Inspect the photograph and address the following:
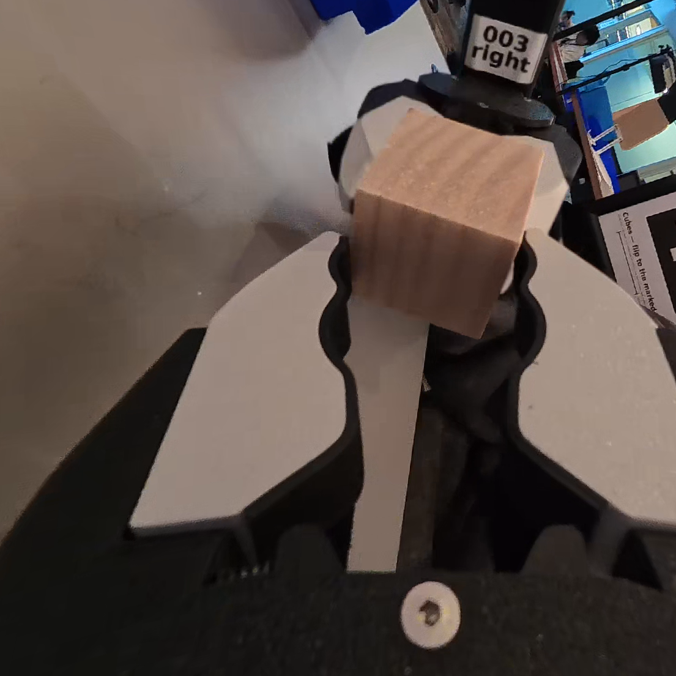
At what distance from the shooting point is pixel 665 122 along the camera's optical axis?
1.963m

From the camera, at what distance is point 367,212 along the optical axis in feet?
0.364

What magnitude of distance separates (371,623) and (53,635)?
3.4 centimetres

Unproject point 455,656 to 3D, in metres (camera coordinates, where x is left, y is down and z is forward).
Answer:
(-0.012, 0.029, 0.049)

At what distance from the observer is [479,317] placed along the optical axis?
12.3cm

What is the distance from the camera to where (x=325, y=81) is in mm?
320

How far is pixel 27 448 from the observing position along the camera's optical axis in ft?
0.501

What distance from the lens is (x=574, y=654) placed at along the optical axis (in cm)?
4.7

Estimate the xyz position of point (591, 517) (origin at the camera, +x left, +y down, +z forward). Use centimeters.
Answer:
(-3.3, 2.3, 6.2)

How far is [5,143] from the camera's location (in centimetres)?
15.8

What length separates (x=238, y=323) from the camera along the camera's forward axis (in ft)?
0.326

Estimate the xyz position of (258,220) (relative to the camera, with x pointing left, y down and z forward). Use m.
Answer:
(0.034, -0.059, 0.241)

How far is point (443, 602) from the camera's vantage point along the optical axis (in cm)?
5.4
